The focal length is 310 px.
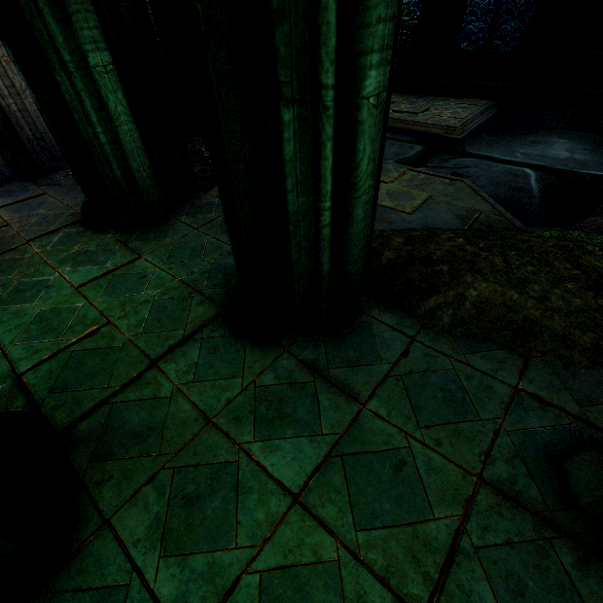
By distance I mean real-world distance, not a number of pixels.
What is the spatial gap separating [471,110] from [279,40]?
984 centimetres

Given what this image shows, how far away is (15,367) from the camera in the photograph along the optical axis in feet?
8.75

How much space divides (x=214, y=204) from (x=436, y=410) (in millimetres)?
4141

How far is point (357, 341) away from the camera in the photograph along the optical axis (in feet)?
9.06

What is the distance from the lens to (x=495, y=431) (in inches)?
84.5

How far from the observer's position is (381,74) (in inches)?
63.4

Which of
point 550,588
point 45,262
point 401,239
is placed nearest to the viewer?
point 550,588

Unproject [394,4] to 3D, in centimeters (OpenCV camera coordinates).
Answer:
(44, -139, 146)

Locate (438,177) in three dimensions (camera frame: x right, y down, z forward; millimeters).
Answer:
(2471, -2242, 5633)

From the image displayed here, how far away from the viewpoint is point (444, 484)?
6.30ft

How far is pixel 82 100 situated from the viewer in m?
3.32

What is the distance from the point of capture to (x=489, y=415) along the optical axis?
223cm

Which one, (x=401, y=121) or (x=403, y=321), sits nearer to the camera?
(x=403, y=321)

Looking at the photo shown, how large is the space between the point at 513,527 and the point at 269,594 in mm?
1356

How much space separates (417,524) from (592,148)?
934 cm

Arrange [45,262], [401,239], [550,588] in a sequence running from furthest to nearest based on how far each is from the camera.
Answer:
1. [45,262]
2. [401,239]
3. [550,588]

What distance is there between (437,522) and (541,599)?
1.66 feet

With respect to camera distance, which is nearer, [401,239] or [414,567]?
[414,567]

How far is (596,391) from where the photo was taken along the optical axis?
229 cm

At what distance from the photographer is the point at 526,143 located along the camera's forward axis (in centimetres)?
754

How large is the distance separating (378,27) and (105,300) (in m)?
3.31

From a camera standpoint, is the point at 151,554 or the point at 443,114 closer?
the point at 151,554

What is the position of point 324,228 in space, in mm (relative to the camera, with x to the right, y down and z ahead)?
(153, -489, 2070)
